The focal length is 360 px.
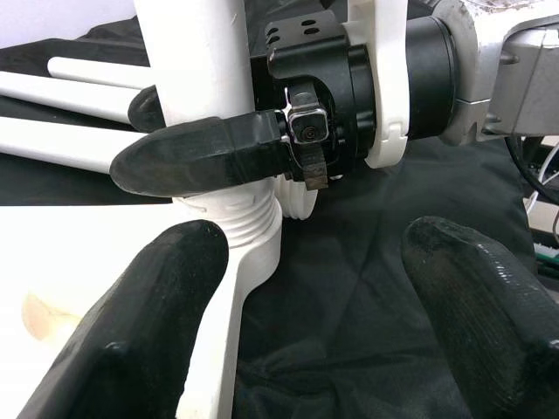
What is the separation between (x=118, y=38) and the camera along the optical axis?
1.679 feet

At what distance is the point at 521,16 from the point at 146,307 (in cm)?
14.6

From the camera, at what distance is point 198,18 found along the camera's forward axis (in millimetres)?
122

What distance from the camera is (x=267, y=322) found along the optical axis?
190 millimetres

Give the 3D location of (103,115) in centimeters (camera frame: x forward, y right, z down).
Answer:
(30.9, -16.0, -8.2)

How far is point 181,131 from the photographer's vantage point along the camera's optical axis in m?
0.126

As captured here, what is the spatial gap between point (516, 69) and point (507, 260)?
0.308 feet

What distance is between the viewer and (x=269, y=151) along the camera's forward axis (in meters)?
0.125

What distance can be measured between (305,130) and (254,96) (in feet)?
0.144

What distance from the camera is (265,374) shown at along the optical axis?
0.559 ft

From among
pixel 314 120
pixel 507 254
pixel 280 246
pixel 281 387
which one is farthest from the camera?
pixel 280 246

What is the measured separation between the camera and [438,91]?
13.3cm

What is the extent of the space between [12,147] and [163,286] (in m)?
0.275

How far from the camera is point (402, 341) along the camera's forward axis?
7.14 inches

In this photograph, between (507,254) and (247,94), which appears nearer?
(507,254)

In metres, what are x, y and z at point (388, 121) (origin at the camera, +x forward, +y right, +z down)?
(0.127, 0.037, -0.031)

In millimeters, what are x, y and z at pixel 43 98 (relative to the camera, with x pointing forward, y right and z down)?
(322, -223, -102)

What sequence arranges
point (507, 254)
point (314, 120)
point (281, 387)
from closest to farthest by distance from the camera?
point (507, 254)
point (314, 120)
point (281, 387)

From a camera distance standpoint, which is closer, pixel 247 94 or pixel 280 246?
pixel 247 94

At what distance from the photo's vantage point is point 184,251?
78 mm

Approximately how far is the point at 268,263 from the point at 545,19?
6.25 inches

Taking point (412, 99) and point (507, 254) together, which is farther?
point (412, 99)

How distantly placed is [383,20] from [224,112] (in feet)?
0.212
